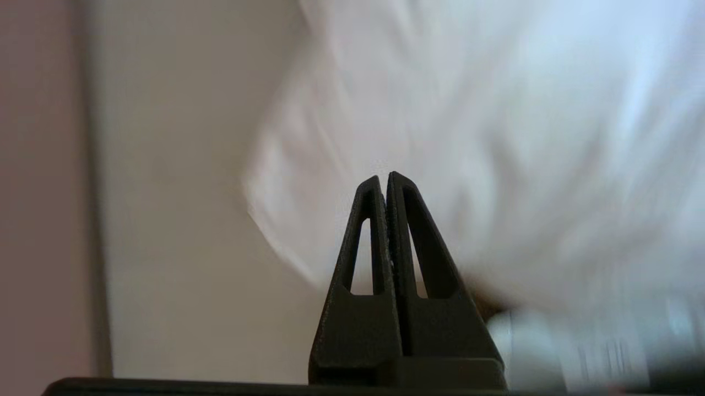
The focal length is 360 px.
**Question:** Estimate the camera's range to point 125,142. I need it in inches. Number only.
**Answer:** 32.3

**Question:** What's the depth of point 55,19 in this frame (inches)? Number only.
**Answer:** 32.9

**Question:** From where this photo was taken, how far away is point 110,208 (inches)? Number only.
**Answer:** 31.1

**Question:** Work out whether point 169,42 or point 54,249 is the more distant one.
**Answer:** point 169,42

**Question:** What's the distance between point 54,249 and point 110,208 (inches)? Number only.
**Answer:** 5.3

